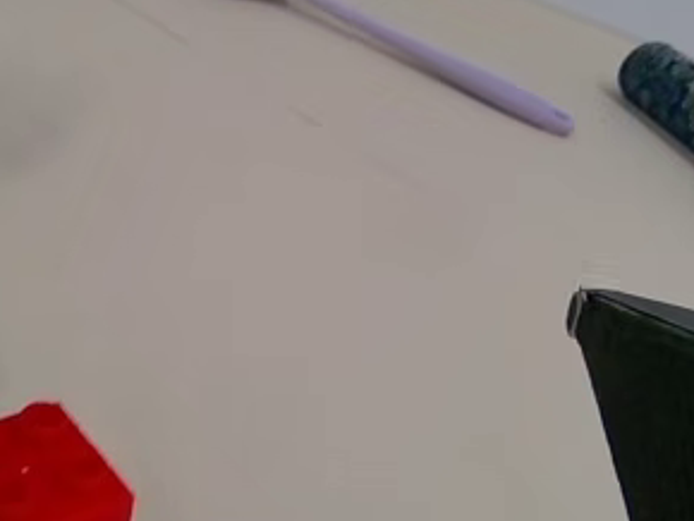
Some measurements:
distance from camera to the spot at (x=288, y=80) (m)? The depth is 0.508m.
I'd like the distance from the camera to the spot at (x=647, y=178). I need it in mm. Estimated at 499mm.
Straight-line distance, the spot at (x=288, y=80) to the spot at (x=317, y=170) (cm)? My estimate is 11.1cm.
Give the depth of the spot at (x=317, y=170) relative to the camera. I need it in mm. That's 415mm.
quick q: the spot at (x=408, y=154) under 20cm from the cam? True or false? False.
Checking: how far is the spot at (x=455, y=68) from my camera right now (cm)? Its depth is about 55.5cm.
